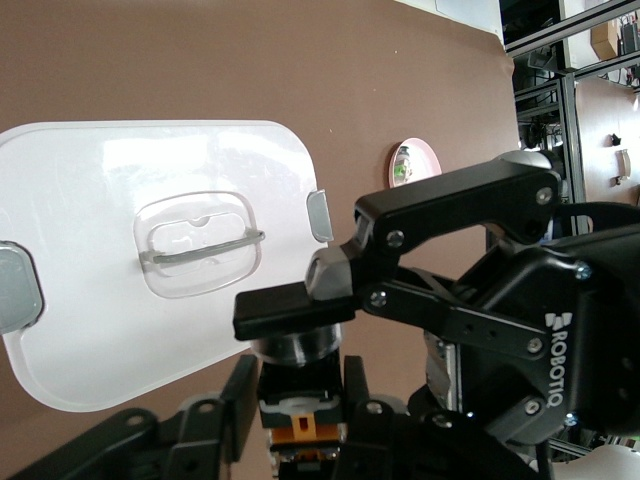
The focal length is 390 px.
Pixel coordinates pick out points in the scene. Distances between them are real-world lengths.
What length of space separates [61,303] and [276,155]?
9.95 inches

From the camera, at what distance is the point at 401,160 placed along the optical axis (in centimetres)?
80.3

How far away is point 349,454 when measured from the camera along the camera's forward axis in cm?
8.9

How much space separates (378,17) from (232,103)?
43.3 centimetres

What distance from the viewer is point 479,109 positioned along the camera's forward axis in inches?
42.49

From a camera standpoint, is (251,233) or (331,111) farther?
(331,111)

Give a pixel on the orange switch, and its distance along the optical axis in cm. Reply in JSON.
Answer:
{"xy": [299, 424], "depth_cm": 13.0}

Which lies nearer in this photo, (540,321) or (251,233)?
(540,321)

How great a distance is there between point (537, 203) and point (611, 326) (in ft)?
0.170

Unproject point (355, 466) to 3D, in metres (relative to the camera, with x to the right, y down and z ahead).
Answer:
(0.007, 0.049, 0.085)

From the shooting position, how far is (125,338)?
1.079 ft

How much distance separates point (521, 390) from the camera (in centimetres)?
13.8

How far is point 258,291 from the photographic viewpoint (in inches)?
5.21

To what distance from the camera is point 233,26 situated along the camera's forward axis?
0.580m

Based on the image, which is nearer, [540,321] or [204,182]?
[540,321]

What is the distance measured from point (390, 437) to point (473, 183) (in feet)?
0.259

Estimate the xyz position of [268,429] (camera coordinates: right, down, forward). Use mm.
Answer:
(-19, 64, 133)

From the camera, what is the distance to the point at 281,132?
44.6 cm

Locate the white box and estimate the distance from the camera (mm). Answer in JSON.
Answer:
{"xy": [120, 200], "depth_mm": 331}
